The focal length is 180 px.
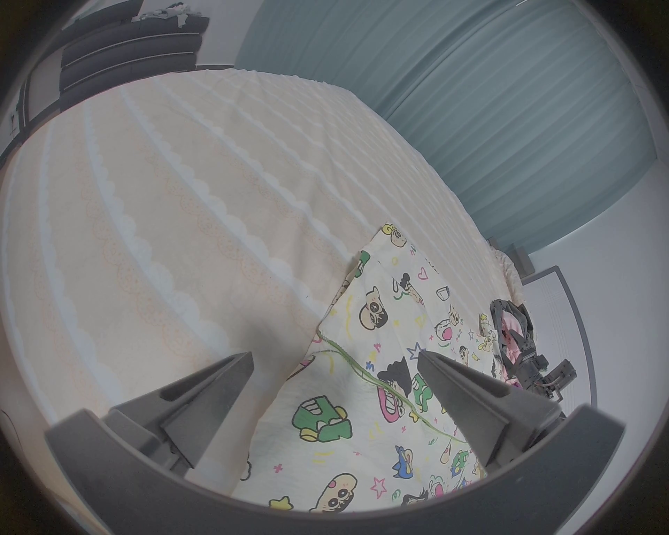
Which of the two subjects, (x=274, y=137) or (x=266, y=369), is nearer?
(x=266, y=369)

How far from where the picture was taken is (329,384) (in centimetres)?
12.9

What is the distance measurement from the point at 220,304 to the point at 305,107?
1.627 ft

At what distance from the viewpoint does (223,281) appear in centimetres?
12.7

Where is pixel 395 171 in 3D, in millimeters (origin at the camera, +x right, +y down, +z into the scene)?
(174, -268, 457)

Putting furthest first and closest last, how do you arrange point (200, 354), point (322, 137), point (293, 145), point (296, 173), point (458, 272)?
point (458, 272) > point (322, 137) > point (293, 145) > point (296, 173) > point (200, 354)

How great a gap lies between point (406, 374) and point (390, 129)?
42.56 inches

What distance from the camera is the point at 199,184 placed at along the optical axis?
0.14 metres

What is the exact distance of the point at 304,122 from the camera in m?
0.31

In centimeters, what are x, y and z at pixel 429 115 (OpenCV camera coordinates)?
(66.4, -105.5, 92.4)

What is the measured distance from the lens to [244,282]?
0.447 ft

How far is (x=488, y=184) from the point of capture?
1035mm

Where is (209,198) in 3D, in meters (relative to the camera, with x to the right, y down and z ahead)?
(-0.118, -0.066, 0.146)

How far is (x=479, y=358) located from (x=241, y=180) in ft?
1.70

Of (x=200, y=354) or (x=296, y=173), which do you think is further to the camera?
(x=296, y=173)

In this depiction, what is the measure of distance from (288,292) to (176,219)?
0.386 feet

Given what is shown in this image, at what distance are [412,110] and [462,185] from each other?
2.209 ft

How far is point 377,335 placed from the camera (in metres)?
0.18

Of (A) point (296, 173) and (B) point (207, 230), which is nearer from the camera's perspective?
(B) point (207, 230)

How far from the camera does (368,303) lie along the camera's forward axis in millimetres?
190

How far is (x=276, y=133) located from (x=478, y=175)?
149.2 centimetres

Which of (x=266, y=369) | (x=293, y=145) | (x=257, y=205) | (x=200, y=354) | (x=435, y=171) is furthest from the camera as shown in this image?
(x=435, y=171)

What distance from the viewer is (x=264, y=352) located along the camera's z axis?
12.2 centimetres
